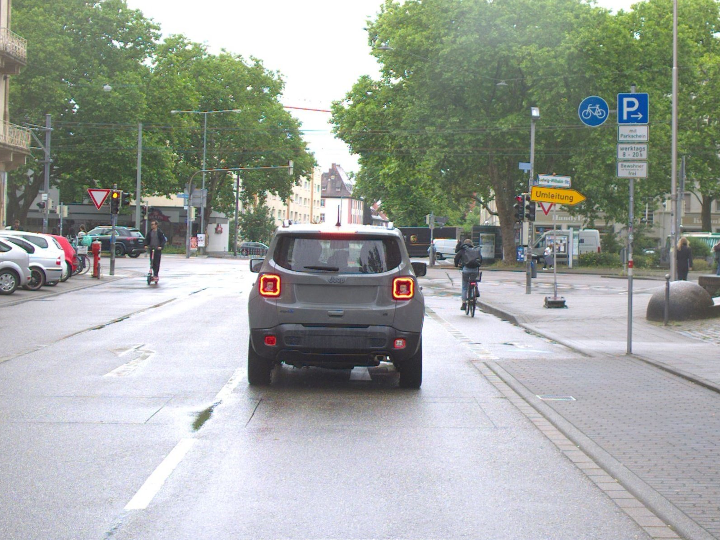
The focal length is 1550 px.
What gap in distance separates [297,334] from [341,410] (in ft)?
5.74

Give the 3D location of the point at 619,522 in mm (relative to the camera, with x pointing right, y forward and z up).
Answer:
(1403, 8364, -1358)

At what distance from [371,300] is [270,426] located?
2.96 meters

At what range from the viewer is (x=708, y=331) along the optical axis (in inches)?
1043

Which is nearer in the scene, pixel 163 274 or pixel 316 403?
pixel 316 403

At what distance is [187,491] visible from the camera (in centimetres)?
910

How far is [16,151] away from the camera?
61548 mm

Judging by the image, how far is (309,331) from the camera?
1501 centimetres

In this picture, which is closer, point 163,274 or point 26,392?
point 26,392

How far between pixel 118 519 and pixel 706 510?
3254 mm

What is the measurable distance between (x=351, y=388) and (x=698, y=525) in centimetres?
731

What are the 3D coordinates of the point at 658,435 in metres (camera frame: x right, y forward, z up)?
(2.34, 12.11, -1.29)

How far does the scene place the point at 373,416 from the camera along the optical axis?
13135 mm

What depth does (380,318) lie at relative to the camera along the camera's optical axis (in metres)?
15.1

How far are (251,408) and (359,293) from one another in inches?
71.6

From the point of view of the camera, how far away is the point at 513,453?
36.4 feet

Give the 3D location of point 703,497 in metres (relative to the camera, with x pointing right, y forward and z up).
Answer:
(2.05, 9.23, -1.35)

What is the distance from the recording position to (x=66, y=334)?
2289 cm

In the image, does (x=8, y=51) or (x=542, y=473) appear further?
(x=8, y=51)

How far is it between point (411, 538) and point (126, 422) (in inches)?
198

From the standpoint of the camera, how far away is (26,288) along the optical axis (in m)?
38.0

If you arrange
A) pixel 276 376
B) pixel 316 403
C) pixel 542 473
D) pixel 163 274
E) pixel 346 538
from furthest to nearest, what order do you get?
pixel 163 274
pixel 276 376
pixel 316 403
pixel 542 473
pixel 346 538

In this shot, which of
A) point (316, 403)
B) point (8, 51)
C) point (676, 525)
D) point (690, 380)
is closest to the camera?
point (676, 525)
